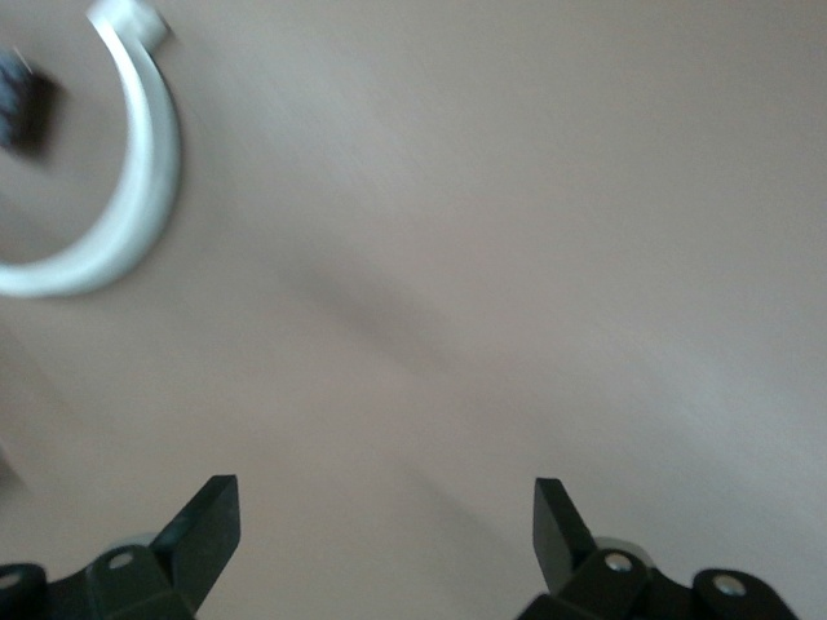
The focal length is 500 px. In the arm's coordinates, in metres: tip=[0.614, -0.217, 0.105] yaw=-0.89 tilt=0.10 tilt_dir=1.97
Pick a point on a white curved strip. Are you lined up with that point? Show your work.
White curved strip: pixel (131, 26)
Where the gripper would land: (418, 418)
Gap right in the picture ≈ -0.143 m
Gap up in the picture ≈ 0.207 m
Picture right, in the arm's axes = (cos(yaw), sin(yaw)) = (cos(-0.89), sin(-0.89)) = (0.629, -0.777)
Picture up, in the arm's axes = (-sin(yaw), cos(yaw)) = (0.777, 0.629)
Move = gap right × picture right + gap up × picture up = -0.143 × (0.629, -0.777) + 0.207 × (0.777, 0.629) = (0.071, 0.241) m
Goal = tip + move = (0.614, -0.217) + (0.071, 0.241) = (0.685, 0.024) m
Length of the move = √(0.071² + 0.241²) = 0.251 m
Lined up (within 0.02 m)? 0.251 ≥ 0.02, so no
